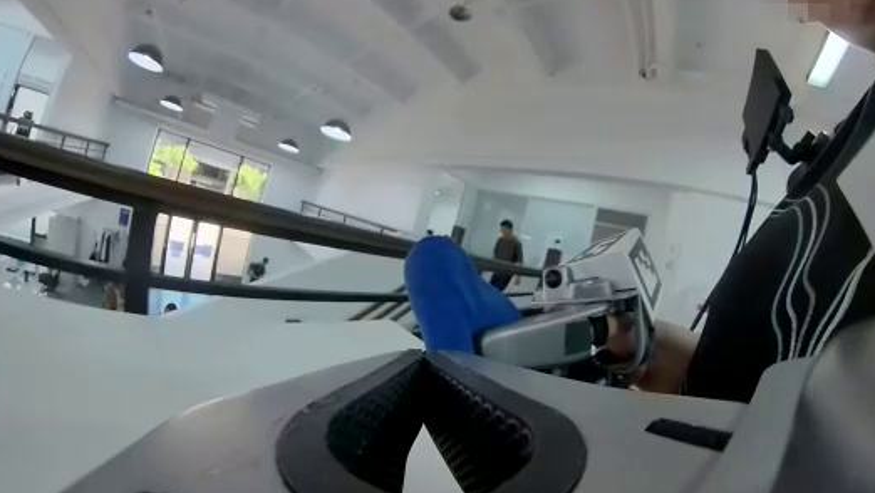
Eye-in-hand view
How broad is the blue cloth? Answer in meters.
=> 0.061 metres
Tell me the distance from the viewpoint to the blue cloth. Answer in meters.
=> 0.139 metres
